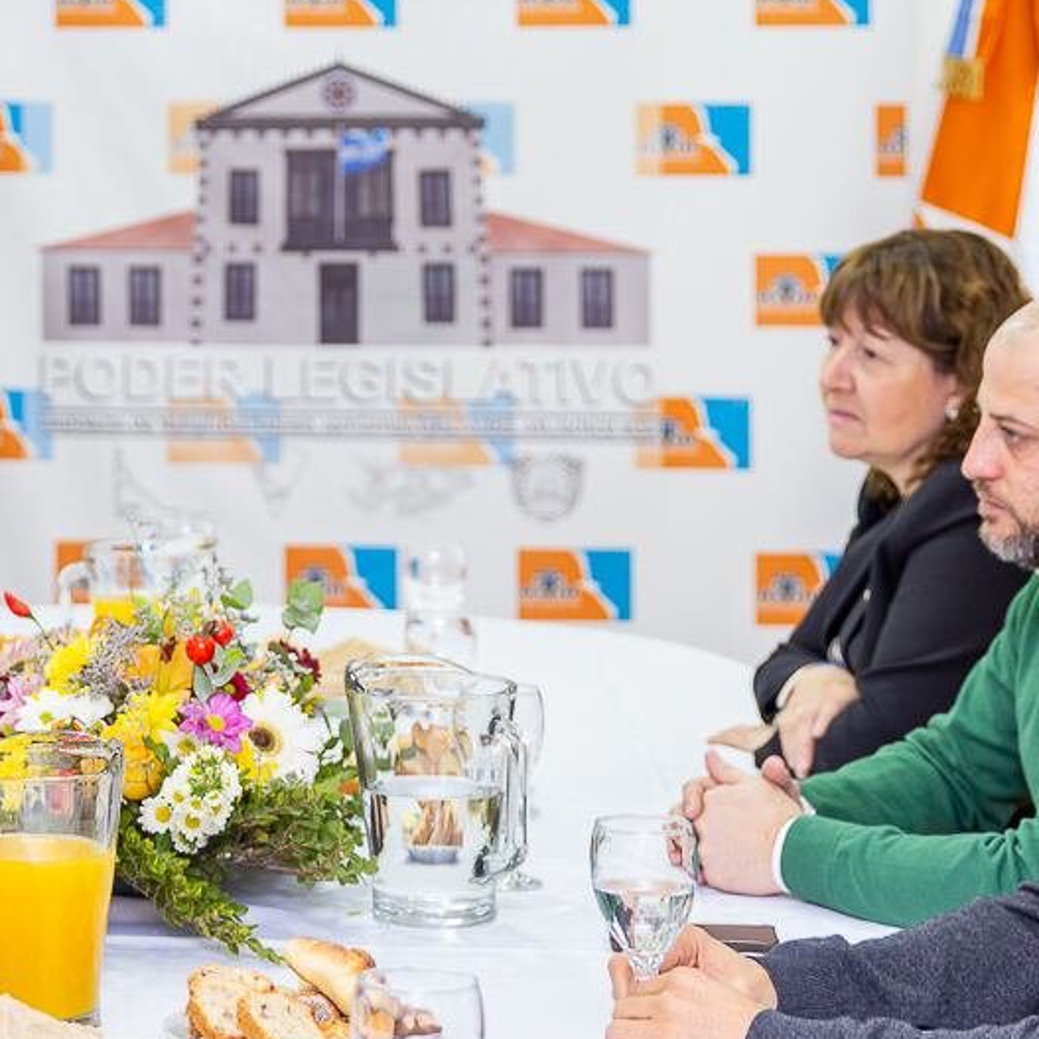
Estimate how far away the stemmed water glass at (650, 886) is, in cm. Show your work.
Edges: (643, 814), (643, 978)
Physical size ≈ 10.5 cm
Apparent size = 978 - 814 = 164 px
Focal length ≈ 2550 px
Distance = focal length * physical size / apparent size = 2550 * 10.5 / 164 = 163.3 cm
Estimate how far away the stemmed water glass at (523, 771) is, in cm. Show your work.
Edges: (534, 685), (522, 892)
Physical size ≈ 17.1 cm
Apparent size = sqrt((534 - 522)^2 + (892 - 685)^2) = 207 px
Distance = focal length * physical size / apparent size = 2550 * 17.1 / 207 = 210.7 cm
